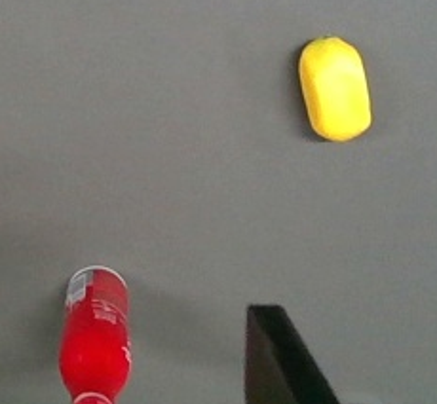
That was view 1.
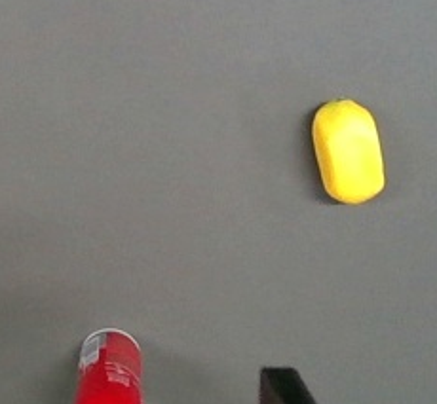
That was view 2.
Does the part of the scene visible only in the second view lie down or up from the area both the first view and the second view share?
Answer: Up.
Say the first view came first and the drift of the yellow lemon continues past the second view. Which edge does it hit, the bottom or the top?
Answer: The bottom.
